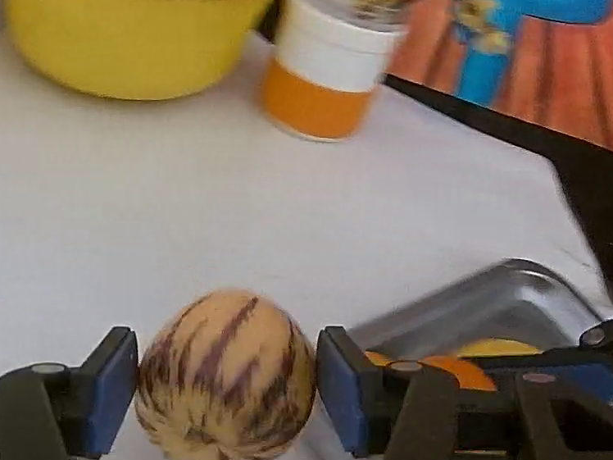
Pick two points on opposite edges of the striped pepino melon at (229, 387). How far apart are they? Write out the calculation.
Physical span: about 4.2 cm
Opposite edges: (166, 324), (289, 447)
Apparent span = sqrt((289 - 166)^2 + (447 - 324)^2) = 174 px
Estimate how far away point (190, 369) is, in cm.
13.5
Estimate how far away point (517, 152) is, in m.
0.51
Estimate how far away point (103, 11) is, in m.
0.32
